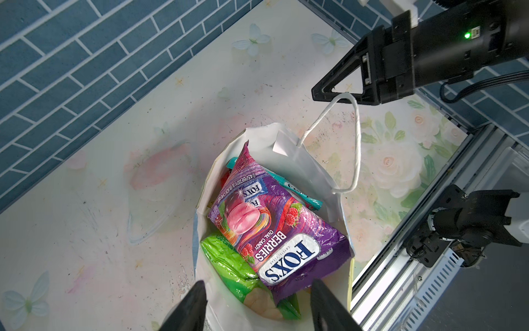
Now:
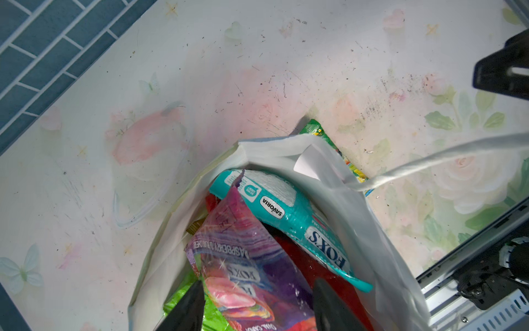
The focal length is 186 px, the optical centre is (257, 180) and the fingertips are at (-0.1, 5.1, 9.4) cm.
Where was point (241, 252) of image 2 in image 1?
[251, 176]
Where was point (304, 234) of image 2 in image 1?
[283, 183]
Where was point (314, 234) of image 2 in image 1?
[288, 185]
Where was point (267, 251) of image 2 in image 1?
[263, 172]
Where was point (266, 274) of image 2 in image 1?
[265, 182]
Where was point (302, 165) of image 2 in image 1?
[277, 147]
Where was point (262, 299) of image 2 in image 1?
[263, 204]
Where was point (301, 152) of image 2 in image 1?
[275, 139]
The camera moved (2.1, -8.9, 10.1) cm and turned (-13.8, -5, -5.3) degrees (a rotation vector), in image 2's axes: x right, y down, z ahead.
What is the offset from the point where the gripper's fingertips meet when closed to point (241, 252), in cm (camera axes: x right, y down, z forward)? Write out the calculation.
In image 1: (251, 176)
Lens distortion: small
Without the rotation = (251, 176) rotated by (13.8, 5, 5.3) degrees = (270, 130)
Disparity in y = 130 - 252 = -122 px
Pixels from centre = 130 - 180 = -50 px
Depth = (focal length * move down - pixels from centre * move ahead) / disparity = (186 * (-8.9) - (-50) * 10.1) / (-122) = (-1655.4 - (-505)) / (-122) = -1150.4 / (-122) = 9.4 cm
Right of the camera ~ -0.8 cm
Down from the camera ~ 3.4 cm
From the fingertips = (right, down, depth) - fingertips = (-0.8, 3.4, 9.4) - (-0.1, 5.1, 9.4) = (-0.7, -1.7, 0.0) cm
Between the fingers? maybe
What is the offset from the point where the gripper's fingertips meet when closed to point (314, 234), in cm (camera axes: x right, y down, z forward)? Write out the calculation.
In image 1: (288, 185)
Lens distortion: small
Without the rotation = (288, 185) rotated by (13.8, 5, 5.3) degrees = (307, 143)
Disparity in y = 143 - 234 = -91 px
Pixels from centre = 143 - 180 = -37 px
Depth = (focal length * move down - pixels from centre * move ahead) / disparity = (186 * (-8.9) - (-37) * 10.1) / (-91) = (-1655.4 - (-373.7)) / (-91) = -1281.7 / (-91) = 14.1 cm
Right of the camera ~ 4.4 cm
Down from the camera ~ 3.8 cm
From the fingertips = (right, down, depth) - fingertips = (4.4, 3.8, 14.1) - (-0.1, 5.1, 9.4) = (4.5, -1.3, 4.7) cm
Between the fingers? no
